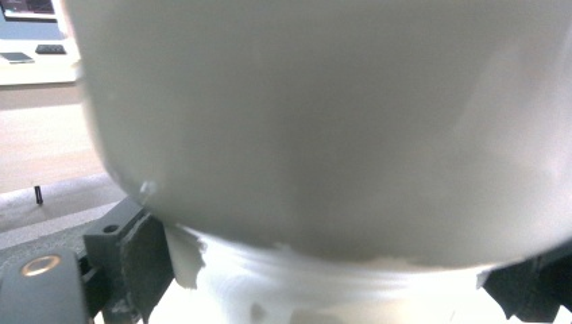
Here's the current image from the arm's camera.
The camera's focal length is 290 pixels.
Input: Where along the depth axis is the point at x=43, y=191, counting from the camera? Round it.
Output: Around 151 centimetres.
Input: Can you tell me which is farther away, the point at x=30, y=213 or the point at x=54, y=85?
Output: The point at x=30, y=213.
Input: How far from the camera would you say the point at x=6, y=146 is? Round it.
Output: Around 111 centimetres.
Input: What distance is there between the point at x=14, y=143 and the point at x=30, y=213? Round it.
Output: Around 47 centimetres.
